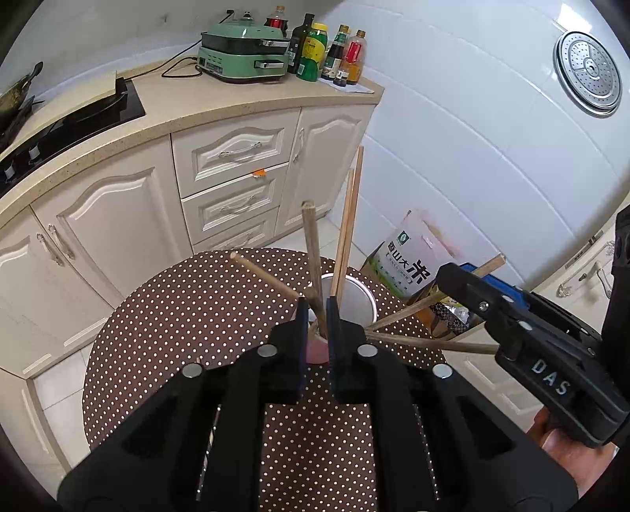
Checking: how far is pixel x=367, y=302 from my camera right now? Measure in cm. 25.3cm
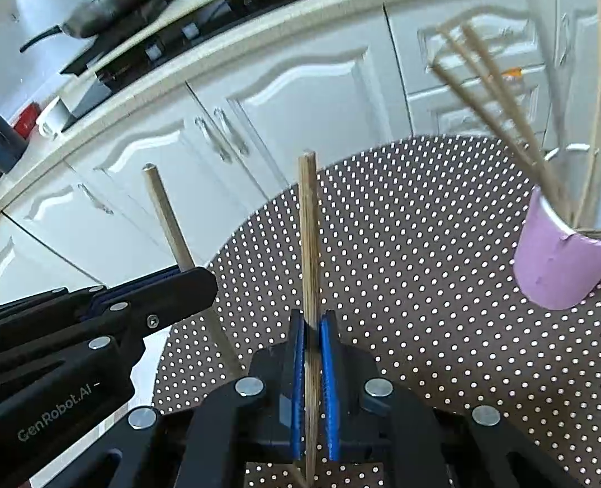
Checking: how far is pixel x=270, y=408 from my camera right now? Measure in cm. 7.4cm
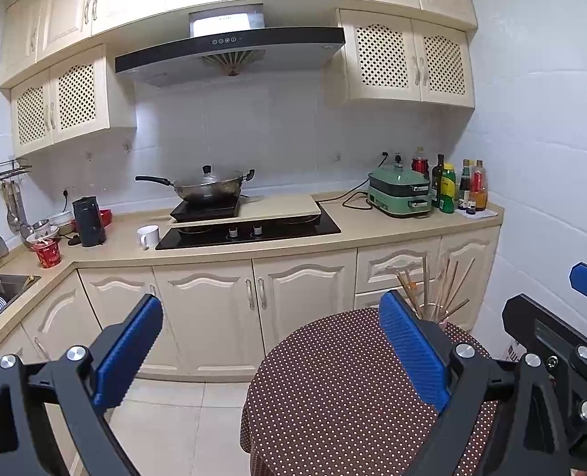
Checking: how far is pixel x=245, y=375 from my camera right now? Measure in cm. 126.4cm
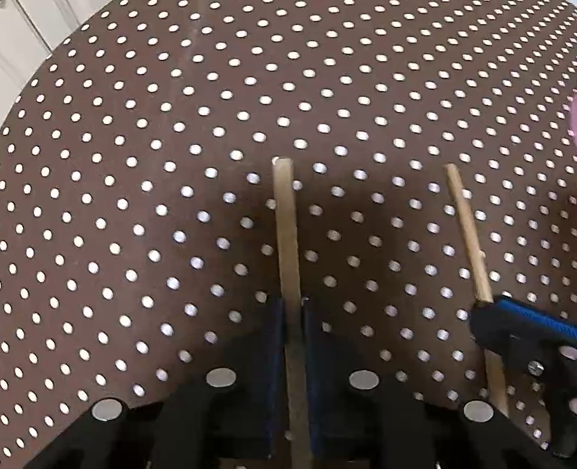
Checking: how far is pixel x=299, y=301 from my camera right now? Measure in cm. 12.7cm
